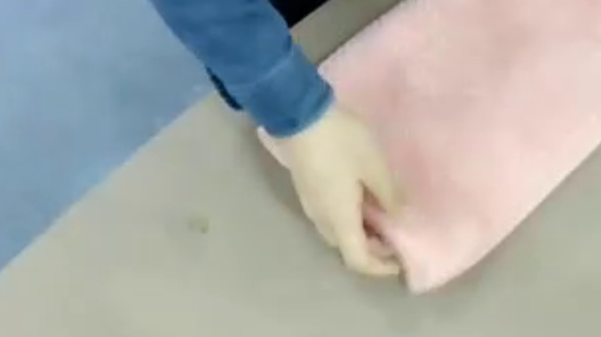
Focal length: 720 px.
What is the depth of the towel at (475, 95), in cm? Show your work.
Physical size ≈ 24.5 cm
Edge pixels: (395, 6), (557, 186)
Size in pixels = √((557 − 395)² + (186 − 6)²) = 242 px
Depth = focal length × physical size / size in pixels = 720 × 24.5 / 242 = 72.9 cm
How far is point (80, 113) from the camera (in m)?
1.633
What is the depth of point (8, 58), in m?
1.653
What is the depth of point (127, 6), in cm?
169.8
